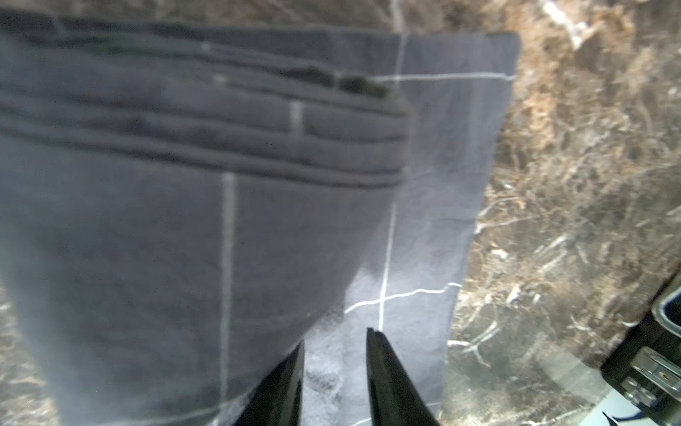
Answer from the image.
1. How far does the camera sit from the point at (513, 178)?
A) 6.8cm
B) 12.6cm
B)
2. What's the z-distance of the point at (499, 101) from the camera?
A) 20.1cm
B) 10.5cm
B)
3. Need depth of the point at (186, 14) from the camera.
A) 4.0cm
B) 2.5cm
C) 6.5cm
C)
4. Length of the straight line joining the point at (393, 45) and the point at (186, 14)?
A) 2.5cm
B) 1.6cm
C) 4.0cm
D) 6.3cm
D)
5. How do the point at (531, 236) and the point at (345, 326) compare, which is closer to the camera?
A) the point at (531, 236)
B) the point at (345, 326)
B)
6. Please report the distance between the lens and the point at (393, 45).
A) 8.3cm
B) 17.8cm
A)
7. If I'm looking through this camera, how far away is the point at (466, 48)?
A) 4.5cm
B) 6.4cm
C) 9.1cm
C)
